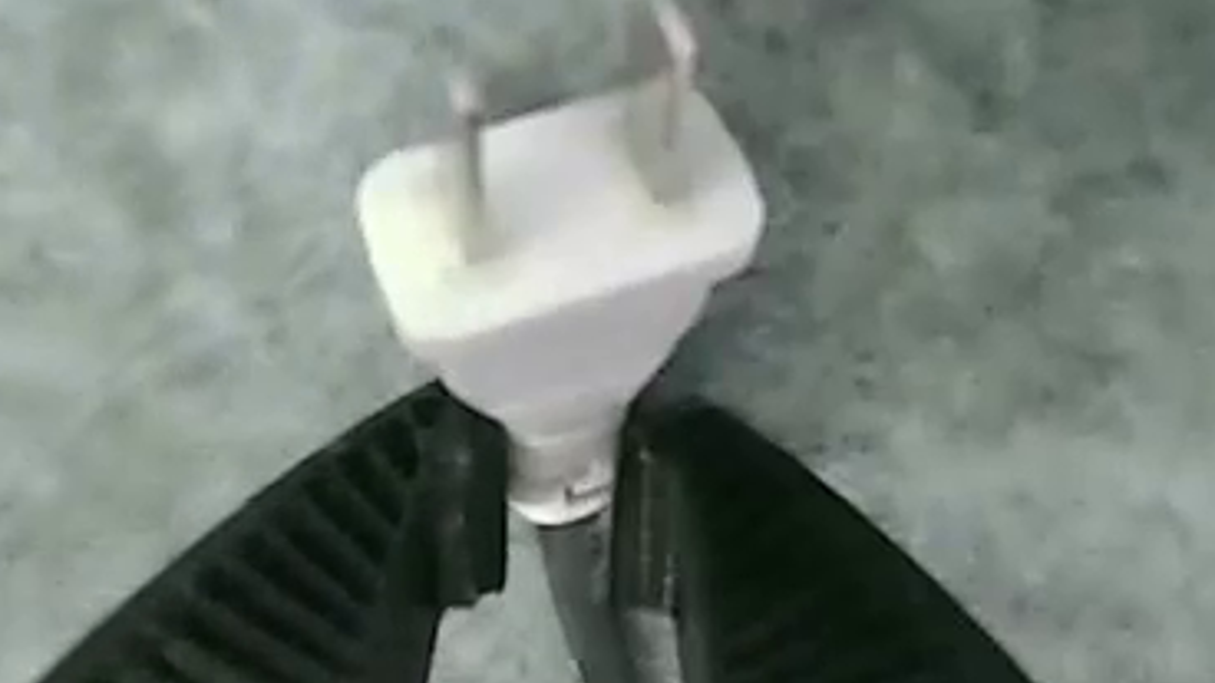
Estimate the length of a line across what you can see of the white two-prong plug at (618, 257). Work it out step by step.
True span ≈ 2.4 cm
Opposite edges: (412, 350), (761, 194)
Span in the image = √((761 - 412)² + (350 - 194)²) = 382 px
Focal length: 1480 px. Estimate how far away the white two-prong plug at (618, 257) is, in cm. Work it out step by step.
Distance = focal length · true span / span in the image = 1480 · 2.4 / 382 = 9.3 cm
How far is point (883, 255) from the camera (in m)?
0.104
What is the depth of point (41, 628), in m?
0.142
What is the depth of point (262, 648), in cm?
9.4
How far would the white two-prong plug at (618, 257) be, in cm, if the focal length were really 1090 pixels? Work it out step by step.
Distance = focal length · true span / span in the image = 1090 · 2.4 / 382 = 6.8 cm
